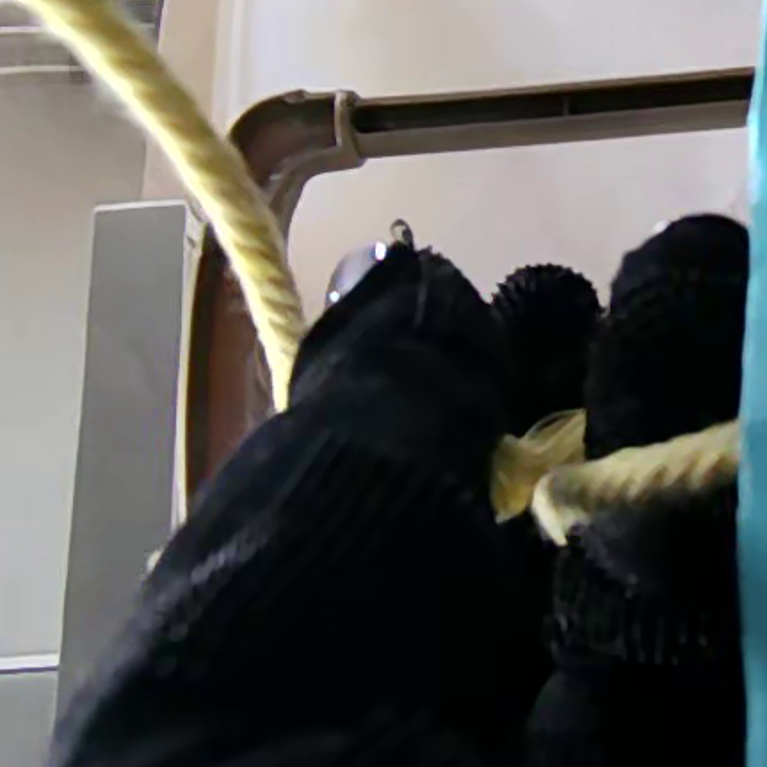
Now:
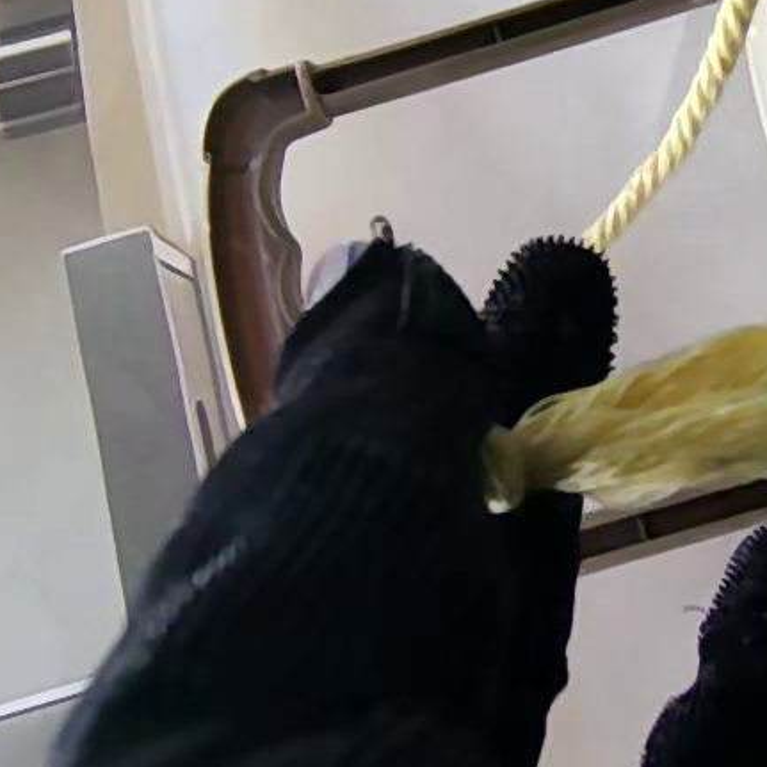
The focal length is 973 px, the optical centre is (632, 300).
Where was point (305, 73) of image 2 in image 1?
[344, 107]
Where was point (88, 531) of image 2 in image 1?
[48, 501]
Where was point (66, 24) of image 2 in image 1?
out of view
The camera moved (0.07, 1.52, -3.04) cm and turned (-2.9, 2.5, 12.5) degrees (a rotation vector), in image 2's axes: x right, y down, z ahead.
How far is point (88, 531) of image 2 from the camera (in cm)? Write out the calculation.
In image 1: (48, 501)
Lens distortion: small
With the camera's turn undone = (48, 501) rotated by (2.9, -2.5, -12.5) degrees = (50, 583)
Parallax in y = 583 − 531 = 52 px
Pixels from centre = 583 − 300 = 283 px
Depth = (focal length × move down − pixels from centre × move ahead) ÷ parallax = (973 × 1.52 − 283 × (-3.04)) ÷ 52 = (1478.96 − (-860.32)) ÷ 52 = 2339.28 ÷ 52 = 45.0 cm
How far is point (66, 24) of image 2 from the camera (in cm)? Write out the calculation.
In image 1: out of view, so can't triangulate
Depth by eye ≈ 47.8 cm
